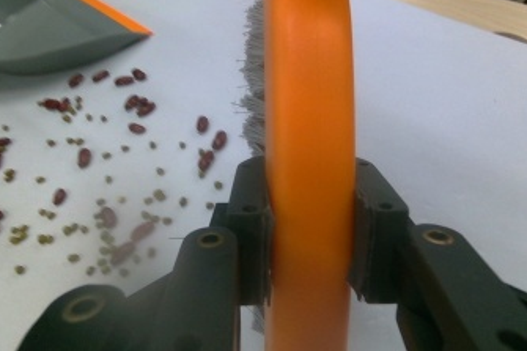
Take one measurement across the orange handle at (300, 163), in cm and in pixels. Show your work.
Actual span ≈ 2.2 cm
Endpoints: (267, 163), (355, 163)
Apparent span = 355 − 267 = 88 px
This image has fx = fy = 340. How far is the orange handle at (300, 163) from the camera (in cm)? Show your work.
Distance = focal length × actual span / apparent span = 340 × 2.2 / 88 = 8.5 cm
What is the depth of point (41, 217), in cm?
22.3
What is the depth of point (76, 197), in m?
0.23
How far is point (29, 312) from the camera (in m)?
0.19
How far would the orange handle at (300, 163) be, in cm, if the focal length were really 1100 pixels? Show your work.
Distance = focal length × actual span / apparent span = 1100 × 2.2 / 88 = 27.5 cm
